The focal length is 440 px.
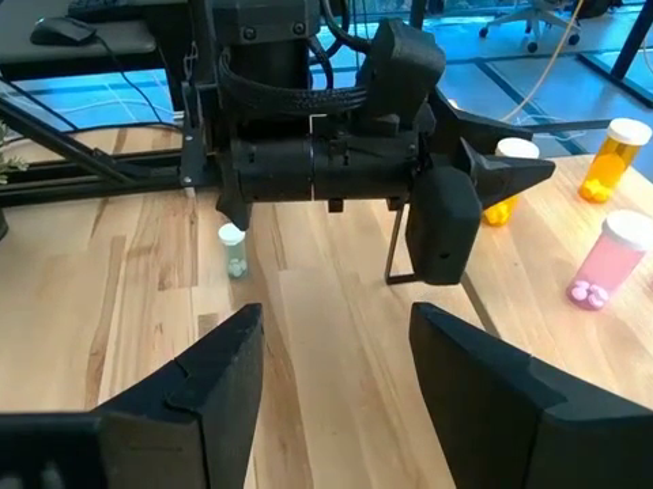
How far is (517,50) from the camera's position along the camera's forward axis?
126.14 inches

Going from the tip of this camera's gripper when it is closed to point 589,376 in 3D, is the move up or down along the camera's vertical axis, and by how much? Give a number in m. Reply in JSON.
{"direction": "down", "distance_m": 0.056}

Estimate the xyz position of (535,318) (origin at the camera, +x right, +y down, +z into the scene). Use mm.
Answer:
(129, 46, 280)

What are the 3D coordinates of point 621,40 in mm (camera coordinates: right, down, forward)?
(2120, -1479, 3270)

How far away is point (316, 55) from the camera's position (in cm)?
25.3

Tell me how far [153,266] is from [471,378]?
0.479 meters

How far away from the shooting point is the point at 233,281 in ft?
1.604

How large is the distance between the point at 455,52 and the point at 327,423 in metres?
3.306

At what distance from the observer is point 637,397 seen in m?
0.245

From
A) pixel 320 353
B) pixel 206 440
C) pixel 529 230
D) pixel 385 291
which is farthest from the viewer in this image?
pixel 385 291

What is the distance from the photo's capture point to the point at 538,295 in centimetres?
29.3

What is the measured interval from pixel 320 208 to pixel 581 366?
380 mm

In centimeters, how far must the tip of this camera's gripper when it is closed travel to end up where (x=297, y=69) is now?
19.1

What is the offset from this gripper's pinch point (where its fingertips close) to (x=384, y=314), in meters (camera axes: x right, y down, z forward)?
(0.055, 0.055, 0.355)

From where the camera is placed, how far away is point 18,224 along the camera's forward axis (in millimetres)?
542

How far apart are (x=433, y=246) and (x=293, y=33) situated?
14.2cm

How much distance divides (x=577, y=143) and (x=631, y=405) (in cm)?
259.0

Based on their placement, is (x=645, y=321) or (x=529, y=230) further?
(x=529, y=230)

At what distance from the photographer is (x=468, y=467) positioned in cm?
7.9

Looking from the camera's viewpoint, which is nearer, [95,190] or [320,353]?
[320,353]

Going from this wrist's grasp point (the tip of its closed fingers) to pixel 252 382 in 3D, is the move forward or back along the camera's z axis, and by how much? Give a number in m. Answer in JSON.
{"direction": "back", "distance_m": 0.022}

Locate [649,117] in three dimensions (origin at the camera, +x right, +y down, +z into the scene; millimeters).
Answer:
(1791, -708, 2528)

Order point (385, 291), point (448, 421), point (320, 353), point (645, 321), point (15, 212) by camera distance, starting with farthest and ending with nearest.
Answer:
1. point (15, 212)
2. point (385, 291)
3. point (320, 353)
4. point (645, 321)
5. point (448, 421)

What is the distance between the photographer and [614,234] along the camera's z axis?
9.79 inches

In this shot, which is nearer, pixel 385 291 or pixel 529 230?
pixel 529 230

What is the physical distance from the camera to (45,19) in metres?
0.786

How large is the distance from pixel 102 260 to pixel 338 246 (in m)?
0.279
